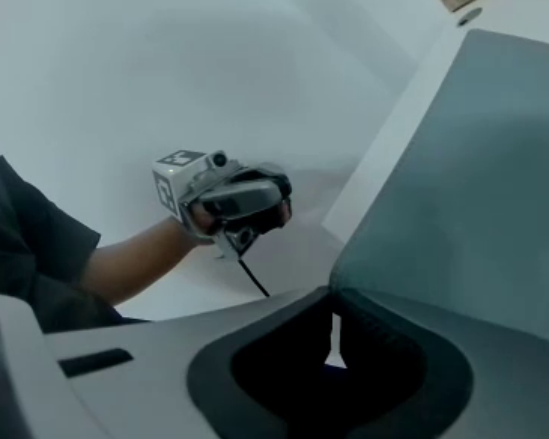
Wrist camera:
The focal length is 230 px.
How far does the camera sit from the point at (163, 8)?
0.397 m.
Measure how far the point at (236, 53) and the point at (221, 68) are from each other.
0.048 m.
Tell me how far it is between the point at (170, 241) and the point at (163, 8).
0.528 m.
